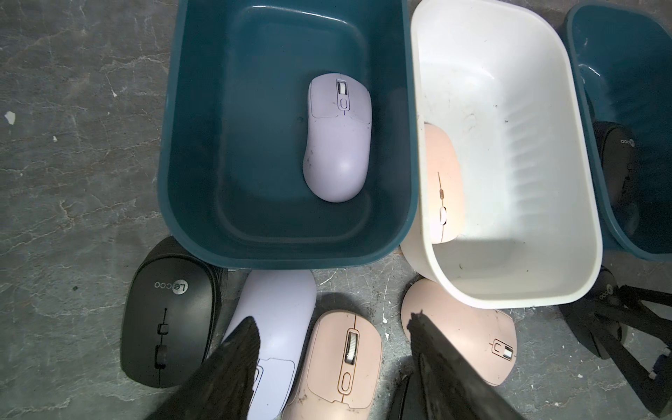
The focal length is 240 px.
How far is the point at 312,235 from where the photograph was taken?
20.7 centimetres

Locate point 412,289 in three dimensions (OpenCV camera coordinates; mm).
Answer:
(69, 76, 213)

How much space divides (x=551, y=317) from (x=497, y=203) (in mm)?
125

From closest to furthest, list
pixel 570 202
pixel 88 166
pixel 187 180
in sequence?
pixel 187 180 → pixel 88 166 → pixel 570 202

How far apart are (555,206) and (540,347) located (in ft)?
0.447

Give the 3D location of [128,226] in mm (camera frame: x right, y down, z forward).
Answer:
(-164, 20, 186)

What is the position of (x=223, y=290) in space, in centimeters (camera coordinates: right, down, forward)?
(-8.7, 6.6, 18.3)

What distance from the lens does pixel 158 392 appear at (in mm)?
173

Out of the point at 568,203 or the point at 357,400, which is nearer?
the point at 357,400

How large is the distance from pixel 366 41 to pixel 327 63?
0.154ft

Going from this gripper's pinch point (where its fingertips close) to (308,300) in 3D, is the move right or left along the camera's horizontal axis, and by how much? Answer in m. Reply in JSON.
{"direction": "left", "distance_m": 0.021}

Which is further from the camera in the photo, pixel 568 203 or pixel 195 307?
pixel 568 203

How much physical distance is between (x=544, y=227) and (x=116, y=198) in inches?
14.93

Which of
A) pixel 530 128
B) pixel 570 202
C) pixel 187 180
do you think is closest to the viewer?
pixel 187 180

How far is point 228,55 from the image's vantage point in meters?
0.216

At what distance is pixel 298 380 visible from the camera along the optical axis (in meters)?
0.175

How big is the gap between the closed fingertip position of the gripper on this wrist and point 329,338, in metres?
0.094

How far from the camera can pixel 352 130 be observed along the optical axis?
193mm

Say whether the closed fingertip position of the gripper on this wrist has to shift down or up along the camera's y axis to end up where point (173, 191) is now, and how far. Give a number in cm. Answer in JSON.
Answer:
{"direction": "up", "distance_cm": 5.5}

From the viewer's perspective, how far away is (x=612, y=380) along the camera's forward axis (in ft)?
0.818

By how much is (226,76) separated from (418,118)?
0.562 ft

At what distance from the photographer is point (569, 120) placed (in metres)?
0.211

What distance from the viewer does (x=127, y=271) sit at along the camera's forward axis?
18.1 centimetres

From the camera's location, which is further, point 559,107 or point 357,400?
point 559,107

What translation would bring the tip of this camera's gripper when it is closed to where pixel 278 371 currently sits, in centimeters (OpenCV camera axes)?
(-3.9, 5.9, 6.6)

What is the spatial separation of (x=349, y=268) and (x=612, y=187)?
0.303m

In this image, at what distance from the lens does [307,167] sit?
0.202 metres
